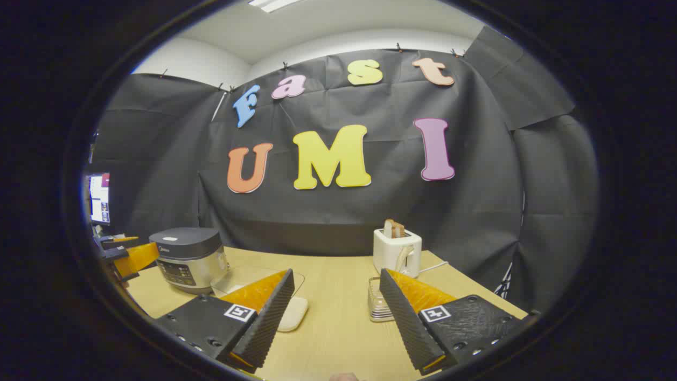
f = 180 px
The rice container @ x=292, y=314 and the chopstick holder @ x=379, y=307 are 0.192 meters apart.
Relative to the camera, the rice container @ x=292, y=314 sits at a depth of 0.285 meters.
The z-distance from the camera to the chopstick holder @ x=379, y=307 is 0.272 meters.
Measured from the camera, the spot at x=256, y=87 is 1.001 meters away.
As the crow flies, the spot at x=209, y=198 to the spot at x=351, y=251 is 0.977 meters.
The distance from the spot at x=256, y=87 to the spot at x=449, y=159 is 1.344 meters.
